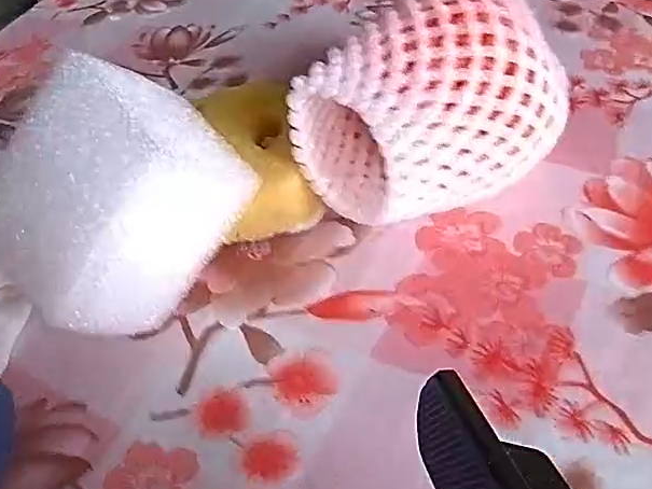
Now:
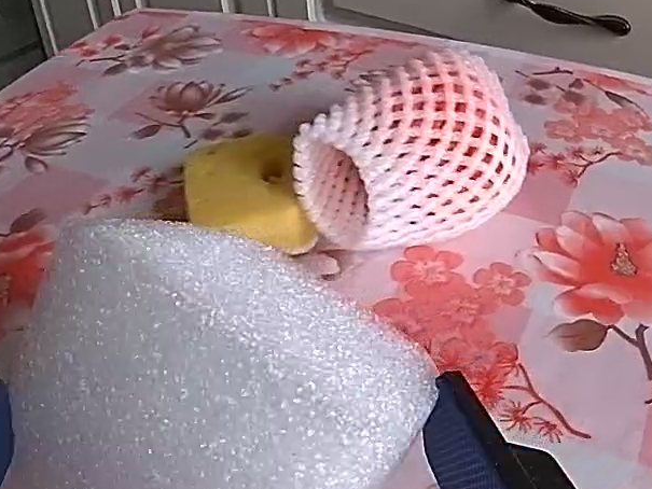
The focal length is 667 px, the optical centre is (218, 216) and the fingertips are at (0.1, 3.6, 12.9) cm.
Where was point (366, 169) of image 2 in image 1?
[380, 127]
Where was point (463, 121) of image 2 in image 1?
[493, 56]
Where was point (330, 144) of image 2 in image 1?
[332, 99]
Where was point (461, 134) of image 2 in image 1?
[491, 72]
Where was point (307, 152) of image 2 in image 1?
[305, 110]
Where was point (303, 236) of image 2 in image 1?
[307, 210]
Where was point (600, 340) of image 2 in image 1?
out of view
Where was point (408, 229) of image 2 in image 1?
[437, 195]
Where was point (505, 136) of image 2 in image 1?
[543, 70]
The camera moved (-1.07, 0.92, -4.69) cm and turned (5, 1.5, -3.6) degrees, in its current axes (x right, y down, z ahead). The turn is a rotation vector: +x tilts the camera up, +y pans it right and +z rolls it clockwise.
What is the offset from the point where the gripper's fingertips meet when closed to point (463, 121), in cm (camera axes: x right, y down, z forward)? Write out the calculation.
In image 1: (493, 56)
Lens distortion: too large to triangulate
Depth by eye: about 25.0 cm
Right of the camera: about 9.7 cm
Down from the camera: about -3.8 cm
From the fingertips = (right, down, depth) - fingertips = (9.7, -3.8, 25.0) - (0.1, 3.6, 12.9) = (9.6, -7.4, 12.1) cm
Between the fingers? no
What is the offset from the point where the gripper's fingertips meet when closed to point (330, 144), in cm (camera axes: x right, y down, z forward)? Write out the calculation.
In image 1: (332, 99)
Lens distortion: too large to triangulate
Depth by eye: about 25.6 cm
Right of the camera = (x - centre x) * depth / focal length = (330 - 218) * 25.6 / 667 = 4.3 cm
Down from the camera = (y - centre y) * depth / focal length = (144 - 216) * 25.6 / 667 = -2.8 cm
From the fingertips = (right, down, depth) - fingertips = (4.3, -2.8, 25.6) - (0.1, 3.6, 12.9) = (4.2, -6.4, 12.7) cm
Between the fingers? no
